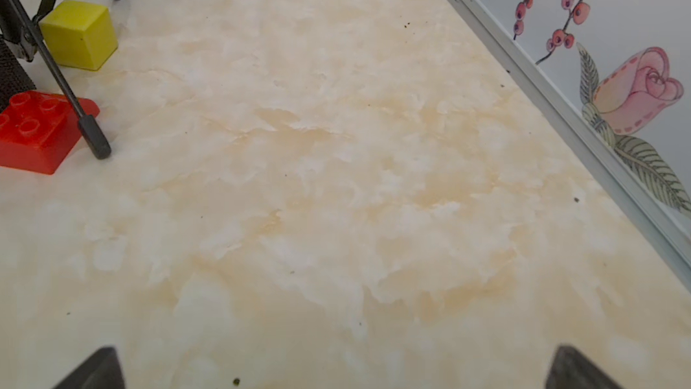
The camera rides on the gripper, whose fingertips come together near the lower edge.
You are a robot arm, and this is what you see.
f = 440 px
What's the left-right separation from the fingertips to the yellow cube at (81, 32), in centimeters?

Left by 15.6 centimeters.

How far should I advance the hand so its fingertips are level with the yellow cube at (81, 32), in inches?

7.8 inches.

